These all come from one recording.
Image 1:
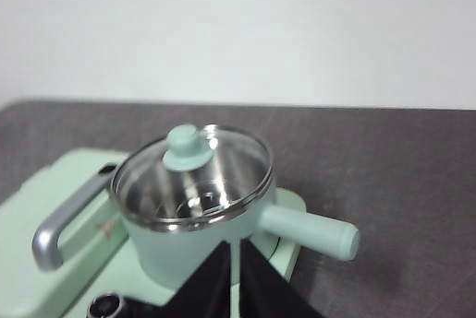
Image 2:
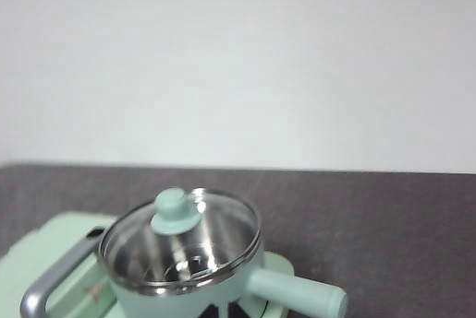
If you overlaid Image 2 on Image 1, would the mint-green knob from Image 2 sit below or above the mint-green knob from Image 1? below
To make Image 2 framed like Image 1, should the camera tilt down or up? down
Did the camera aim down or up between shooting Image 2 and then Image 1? down
